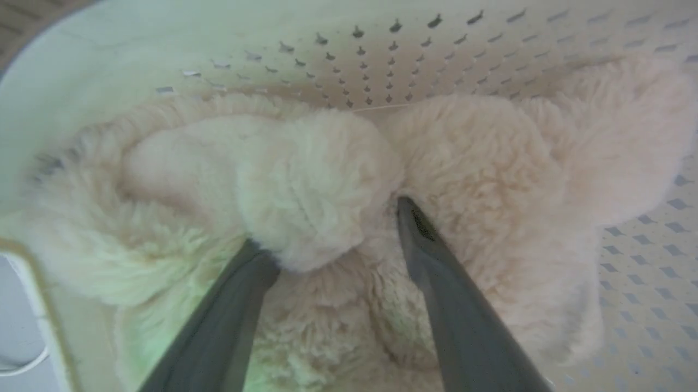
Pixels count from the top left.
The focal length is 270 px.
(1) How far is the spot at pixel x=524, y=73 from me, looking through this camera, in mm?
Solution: Around 118 millimeters
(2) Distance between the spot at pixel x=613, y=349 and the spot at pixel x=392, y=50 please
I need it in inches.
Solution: Around 8.6 inches
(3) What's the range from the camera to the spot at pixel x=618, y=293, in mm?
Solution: Around 154 millimeters
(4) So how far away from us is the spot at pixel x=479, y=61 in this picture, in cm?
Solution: Around 11.0 centimeters
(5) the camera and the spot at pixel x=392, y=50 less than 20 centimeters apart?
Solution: Yes
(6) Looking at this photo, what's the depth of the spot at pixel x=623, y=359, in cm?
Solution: Around 14.6 centimeters
